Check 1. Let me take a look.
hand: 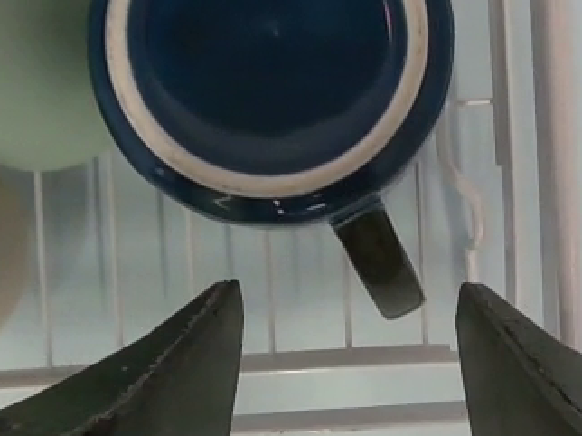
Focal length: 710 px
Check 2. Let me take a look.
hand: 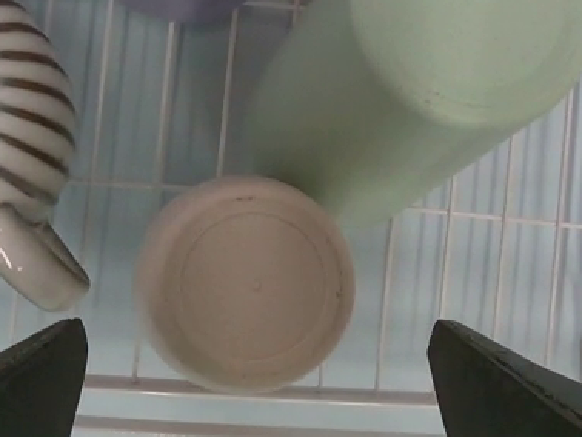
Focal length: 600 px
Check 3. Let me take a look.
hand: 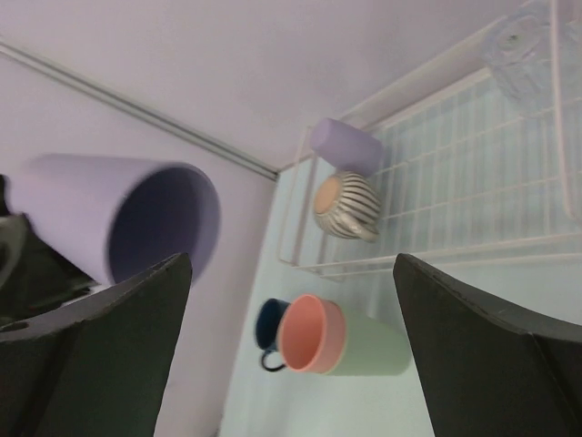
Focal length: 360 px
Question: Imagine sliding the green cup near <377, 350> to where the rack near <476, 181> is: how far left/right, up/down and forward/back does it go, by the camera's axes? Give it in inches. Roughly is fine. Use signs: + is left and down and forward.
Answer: [-6, -8, 2]

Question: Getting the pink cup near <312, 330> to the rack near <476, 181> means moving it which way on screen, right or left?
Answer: right

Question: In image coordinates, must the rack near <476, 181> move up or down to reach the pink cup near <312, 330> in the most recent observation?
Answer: down

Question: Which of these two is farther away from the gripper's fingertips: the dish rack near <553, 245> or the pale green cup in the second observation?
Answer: dish rack

